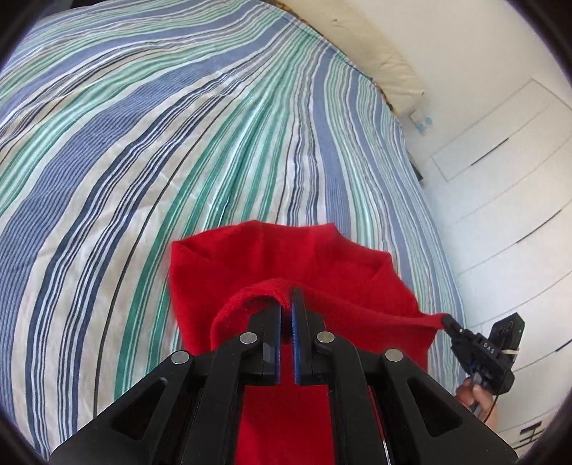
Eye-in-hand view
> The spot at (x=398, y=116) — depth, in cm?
125.3 cm.
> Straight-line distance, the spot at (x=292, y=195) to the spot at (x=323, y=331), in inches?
8.3 in.
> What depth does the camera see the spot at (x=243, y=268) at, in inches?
7.1 in.
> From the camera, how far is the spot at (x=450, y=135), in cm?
142.3 cm.
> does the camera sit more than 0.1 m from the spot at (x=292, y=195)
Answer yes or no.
Yes.
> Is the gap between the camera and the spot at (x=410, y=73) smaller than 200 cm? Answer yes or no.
Yes.
